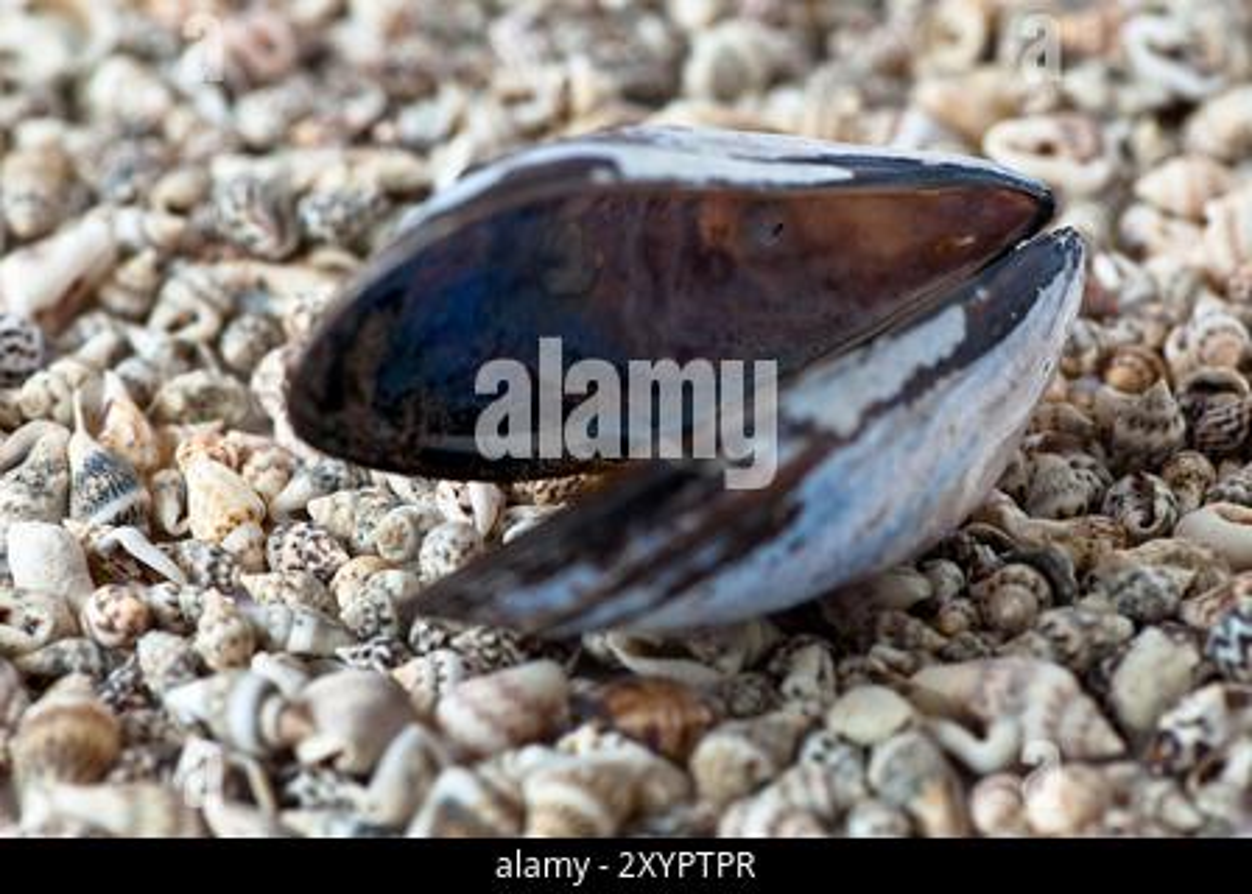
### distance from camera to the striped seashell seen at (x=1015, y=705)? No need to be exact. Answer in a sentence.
The estimated depth of the striped seashell seen at (x=1015, y=705) from the camera is 19 cm.

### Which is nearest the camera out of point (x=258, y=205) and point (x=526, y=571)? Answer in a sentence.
In this photo, of point (x=258, y=205) and point (x=526, y=571), the one closer to the camera is point (x=526, y=571).

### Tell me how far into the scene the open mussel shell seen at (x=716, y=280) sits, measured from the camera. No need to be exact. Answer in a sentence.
From where the picture was taken, the open mussel shell seen at (x=716, y=280) is about 21 cm away.

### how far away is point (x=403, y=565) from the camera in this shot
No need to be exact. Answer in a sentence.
Point (x=403, y=565) sits 21 cm from the camera.

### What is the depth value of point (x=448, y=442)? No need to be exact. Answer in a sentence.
As far as I can tell, point (x=448, y=442) is 20 cm from the camera.

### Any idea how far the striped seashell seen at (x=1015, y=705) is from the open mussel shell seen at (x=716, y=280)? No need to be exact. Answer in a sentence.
The striped seashell seen at (x=1015, y=705) and the open mussel shell seen at (x=716, y=280) are 4 cm apart.

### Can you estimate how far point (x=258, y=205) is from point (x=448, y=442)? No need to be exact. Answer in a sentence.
Measured in 3D, the distance from point (x=448, y=442) to point (x=258, y=205) is 5 cm.

